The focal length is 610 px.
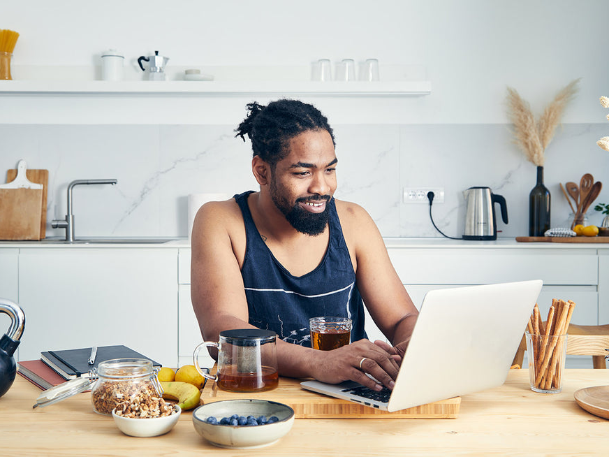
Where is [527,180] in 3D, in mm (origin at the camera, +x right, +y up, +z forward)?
(1291, 277, 3499)

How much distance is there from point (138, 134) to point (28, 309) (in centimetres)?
115

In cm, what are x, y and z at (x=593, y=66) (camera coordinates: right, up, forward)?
(166, 93, 348)

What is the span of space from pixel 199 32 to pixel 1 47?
1.10 m

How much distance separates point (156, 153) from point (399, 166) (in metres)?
1.42

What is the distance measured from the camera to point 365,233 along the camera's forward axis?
184 centimetres

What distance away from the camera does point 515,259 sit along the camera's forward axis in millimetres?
3040

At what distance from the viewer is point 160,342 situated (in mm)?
3009

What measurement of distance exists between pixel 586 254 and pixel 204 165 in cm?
211

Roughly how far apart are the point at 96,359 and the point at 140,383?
337mm

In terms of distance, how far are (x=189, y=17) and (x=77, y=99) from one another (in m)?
0.80

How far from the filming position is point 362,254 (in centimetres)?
181

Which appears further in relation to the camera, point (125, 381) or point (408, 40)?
point (408, 40)

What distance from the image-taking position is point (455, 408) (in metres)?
1.02

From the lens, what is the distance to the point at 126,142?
3523mm

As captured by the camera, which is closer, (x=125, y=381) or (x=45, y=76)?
(x=125, y=381)

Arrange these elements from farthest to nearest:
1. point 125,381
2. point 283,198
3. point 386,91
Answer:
point 386,91 → point 283,198 → point 125,381

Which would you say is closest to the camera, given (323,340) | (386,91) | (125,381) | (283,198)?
(125,381)

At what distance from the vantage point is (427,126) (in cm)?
352

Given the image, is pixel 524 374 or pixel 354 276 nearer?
pixel 524 374

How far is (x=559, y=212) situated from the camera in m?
3.50

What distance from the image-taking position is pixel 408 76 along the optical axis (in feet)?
11.4

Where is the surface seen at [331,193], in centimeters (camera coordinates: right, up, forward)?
(7, 9, 165)
